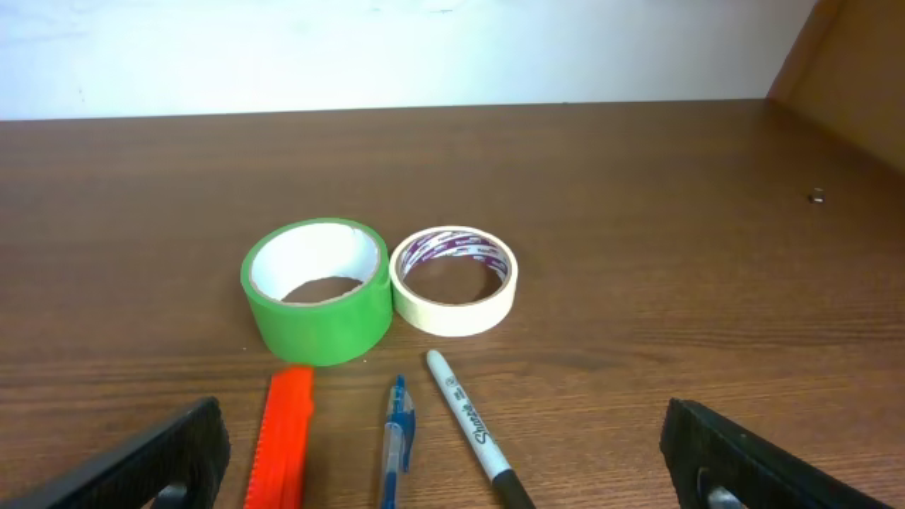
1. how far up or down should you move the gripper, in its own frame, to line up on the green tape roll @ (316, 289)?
down: 9.2 centimeters
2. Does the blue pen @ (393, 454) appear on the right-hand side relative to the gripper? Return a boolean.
false
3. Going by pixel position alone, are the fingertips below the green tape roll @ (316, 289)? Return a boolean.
true
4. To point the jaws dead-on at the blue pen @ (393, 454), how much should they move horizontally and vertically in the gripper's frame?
left: 2.9 centimeters; down: 12.1 centimeters
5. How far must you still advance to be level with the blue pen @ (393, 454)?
about 9.9 centimeters
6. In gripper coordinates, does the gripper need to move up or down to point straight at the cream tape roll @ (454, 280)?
down
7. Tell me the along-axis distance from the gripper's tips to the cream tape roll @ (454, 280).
about 23.4 centimeters
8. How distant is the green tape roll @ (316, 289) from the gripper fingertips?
about 25.9 centimeters
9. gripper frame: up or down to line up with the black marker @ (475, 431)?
down
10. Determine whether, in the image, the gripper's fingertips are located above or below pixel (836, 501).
above
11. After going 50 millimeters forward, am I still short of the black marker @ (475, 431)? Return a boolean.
true
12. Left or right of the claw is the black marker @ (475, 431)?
right
